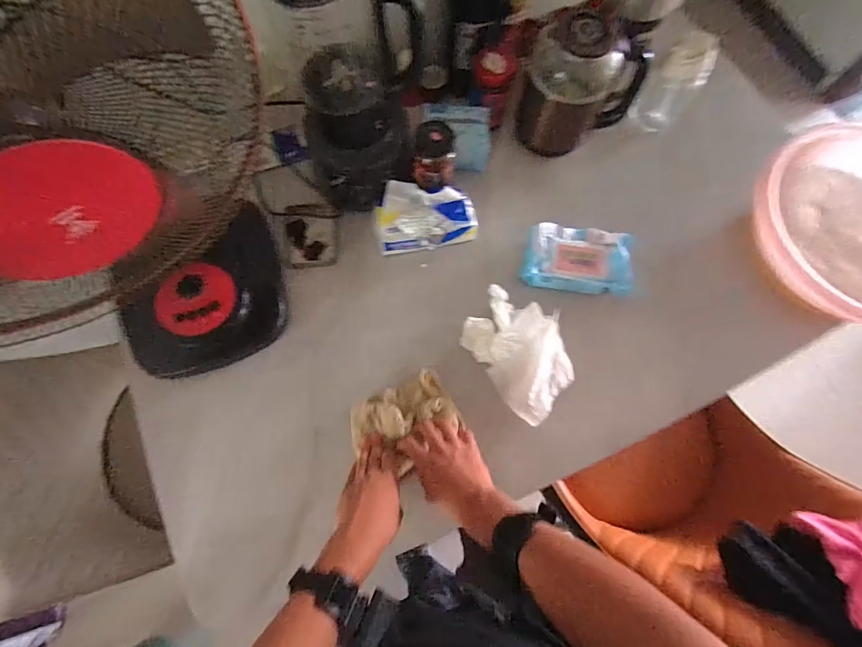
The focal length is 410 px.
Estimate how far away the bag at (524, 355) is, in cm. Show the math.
Endpoints: (468, 316), (567, 388)
Physical size ≈ 19.0 cm
Size in the image = √((567 - 468)² + (388 - 316)²) = 122 px
Depth = focal length × physical size / size in the image = 410 × 19.0 / 122 = 63.9 cm
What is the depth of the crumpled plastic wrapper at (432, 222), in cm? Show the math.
Endpoints: (374, 220), (477, 220)
Physical size ≈ 17.2 cm
Size in the image = 477 - 374 = 103 px
Depth = focal length × physical size / size in the image = 410 × 17.2 / 103 = 68.5 cm
